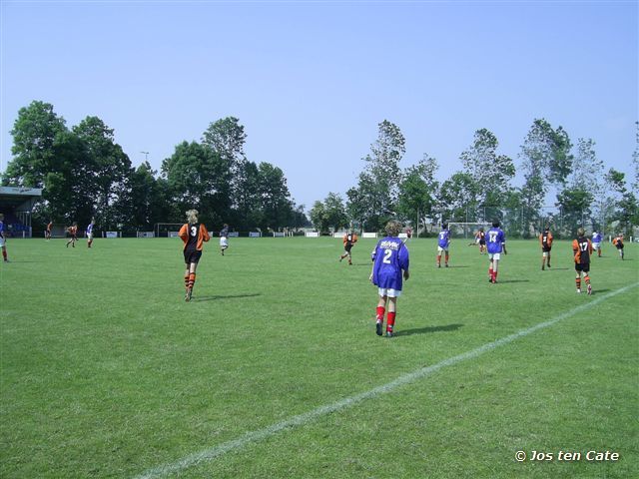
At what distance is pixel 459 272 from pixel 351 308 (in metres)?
10.1

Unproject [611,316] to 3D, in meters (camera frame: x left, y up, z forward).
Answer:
(-6.10, -1.62, 10.73)

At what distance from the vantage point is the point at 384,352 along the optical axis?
7586mm

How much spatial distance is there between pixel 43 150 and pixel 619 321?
248 feet

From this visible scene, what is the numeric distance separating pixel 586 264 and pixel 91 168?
77073 millimetres

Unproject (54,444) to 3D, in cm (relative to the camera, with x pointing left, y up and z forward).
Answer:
(232, -179, 448)

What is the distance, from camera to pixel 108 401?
5.50 m

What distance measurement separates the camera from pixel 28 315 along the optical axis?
10242 mm

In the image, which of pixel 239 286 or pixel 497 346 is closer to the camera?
pixel 497 346

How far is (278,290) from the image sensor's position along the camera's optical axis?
14477 millimetres

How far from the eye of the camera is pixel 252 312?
10945 millimetres

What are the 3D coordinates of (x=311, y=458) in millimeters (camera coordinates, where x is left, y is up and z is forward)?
(69, -1794, 4203)

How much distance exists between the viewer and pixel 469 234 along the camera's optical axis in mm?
73875

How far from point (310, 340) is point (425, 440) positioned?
154 inches

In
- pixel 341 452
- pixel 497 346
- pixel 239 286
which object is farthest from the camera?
pixel 239 286

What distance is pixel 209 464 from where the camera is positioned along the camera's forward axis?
4.12m

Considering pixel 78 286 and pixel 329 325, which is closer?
pixel 329 325

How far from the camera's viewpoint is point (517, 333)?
8.92 metres

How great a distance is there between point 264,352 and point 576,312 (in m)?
7.41

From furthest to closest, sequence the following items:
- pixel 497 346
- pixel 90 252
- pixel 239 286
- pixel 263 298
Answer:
pixel 90 252, pixel 239 286, pixel 263 298, pixel 497 346

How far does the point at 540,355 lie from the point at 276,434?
4.54 meters

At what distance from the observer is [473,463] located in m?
4.14

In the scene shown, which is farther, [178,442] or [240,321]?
[240,321]
